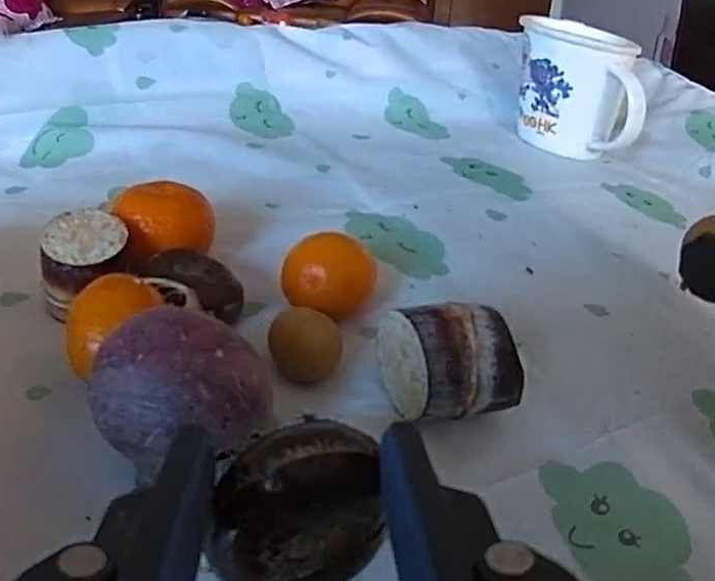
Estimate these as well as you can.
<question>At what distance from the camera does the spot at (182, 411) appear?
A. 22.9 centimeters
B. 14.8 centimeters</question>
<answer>B</answer>
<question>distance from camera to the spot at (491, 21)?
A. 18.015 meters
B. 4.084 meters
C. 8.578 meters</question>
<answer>B</answer>
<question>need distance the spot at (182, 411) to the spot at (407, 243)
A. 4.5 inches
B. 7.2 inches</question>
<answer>B</answer>
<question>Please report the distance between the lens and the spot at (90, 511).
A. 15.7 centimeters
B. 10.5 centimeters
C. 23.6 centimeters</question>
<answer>A</answer>
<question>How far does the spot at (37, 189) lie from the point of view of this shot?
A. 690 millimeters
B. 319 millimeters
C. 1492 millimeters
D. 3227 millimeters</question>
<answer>B</answer>
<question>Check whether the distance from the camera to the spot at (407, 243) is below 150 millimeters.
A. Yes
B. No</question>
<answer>B</answer>
